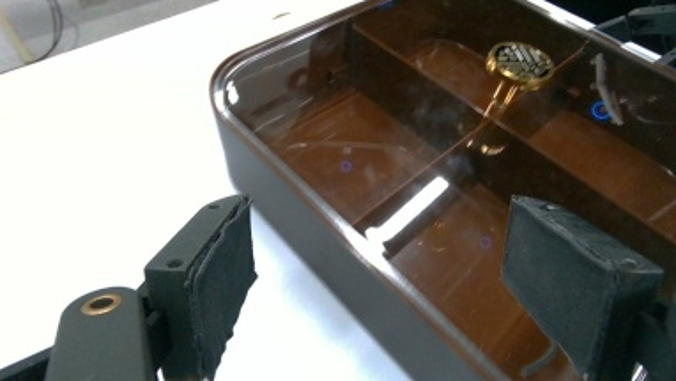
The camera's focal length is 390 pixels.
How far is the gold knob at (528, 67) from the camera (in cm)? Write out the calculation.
Physical size ≈ 3.2 cm
Opposite edges: (491, 49), (550, 79)
Apparent size = √((550 − 491)² + (79 − 49)²) = 66 px
Distance from the camera = focal length × physical size ÷ apparent size = 390 × 3.2 ÷ 66 = 18.9 cm
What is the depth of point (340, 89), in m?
0.301
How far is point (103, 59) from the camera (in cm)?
32.4
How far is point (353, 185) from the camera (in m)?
0.254
